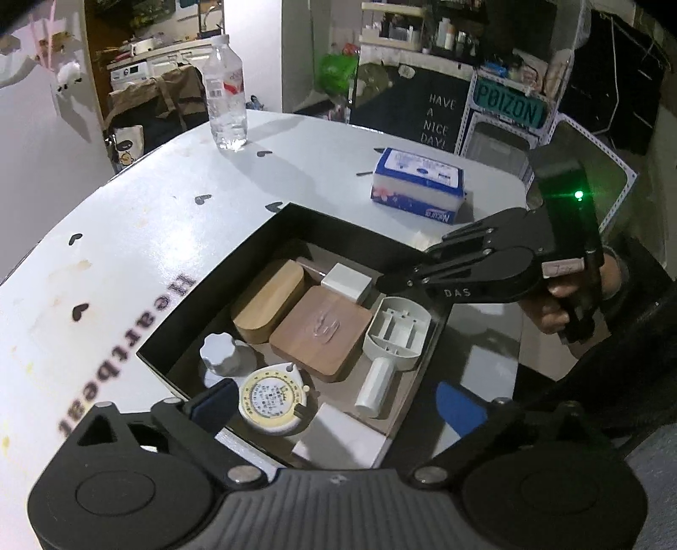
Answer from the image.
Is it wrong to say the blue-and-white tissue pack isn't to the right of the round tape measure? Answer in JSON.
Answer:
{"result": "yes"}
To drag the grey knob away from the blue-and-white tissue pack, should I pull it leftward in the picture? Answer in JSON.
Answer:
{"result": "yes"}
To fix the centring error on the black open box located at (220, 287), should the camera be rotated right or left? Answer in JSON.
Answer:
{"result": "left"}
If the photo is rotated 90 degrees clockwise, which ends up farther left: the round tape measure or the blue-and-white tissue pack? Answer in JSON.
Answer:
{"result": "the round tape measure"}
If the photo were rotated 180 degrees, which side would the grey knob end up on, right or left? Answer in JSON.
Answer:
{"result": "right"}
